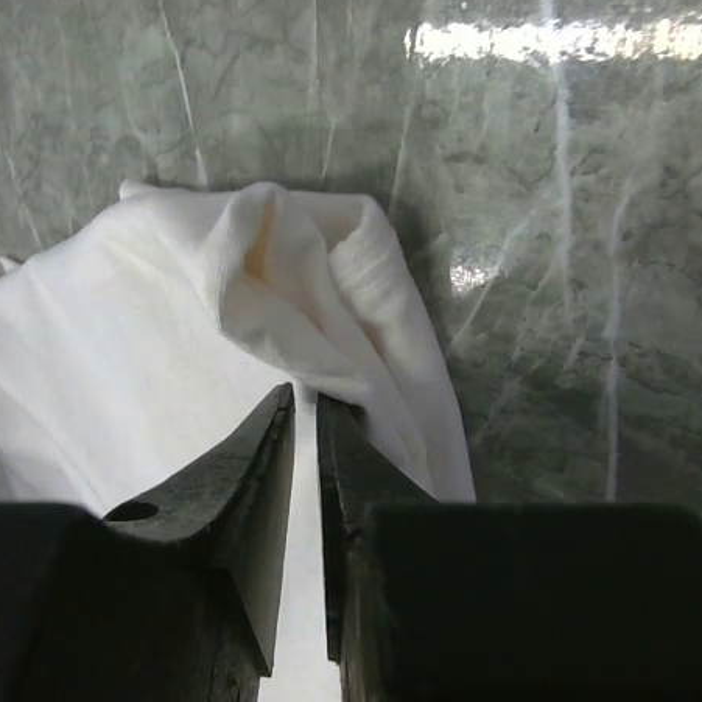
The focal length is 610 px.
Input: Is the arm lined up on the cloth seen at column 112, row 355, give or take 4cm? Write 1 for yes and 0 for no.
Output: 0
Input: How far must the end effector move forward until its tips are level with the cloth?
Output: 3.8cm
